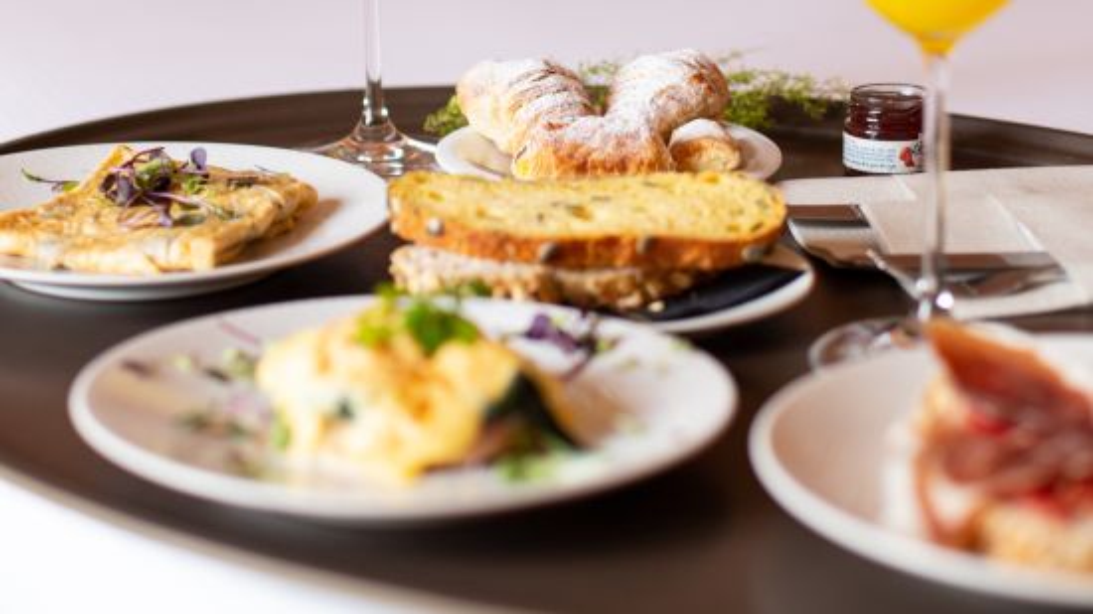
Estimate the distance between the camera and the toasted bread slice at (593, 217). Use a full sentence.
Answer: The camera is separated from the toasted bread slice at (593, 217) by 916 mm.
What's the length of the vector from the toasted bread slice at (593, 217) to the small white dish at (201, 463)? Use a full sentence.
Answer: The vector from the toasted bread slice at (593, 217) to the small white dish at (201, 463) has a length of 224 mm.
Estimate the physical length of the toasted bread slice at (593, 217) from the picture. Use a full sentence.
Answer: From one end to the other, the toasted bread slice at (593, 217) is roughly 137 mm.
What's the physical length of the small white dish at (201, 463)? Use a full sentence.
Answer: The estimated length of the small white dish at (201, 463) is 193 mm.
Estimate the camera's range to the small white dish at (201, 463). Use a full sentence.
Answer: From the look of it, the small white dish at (201, 463) is 740 mm from the camera.
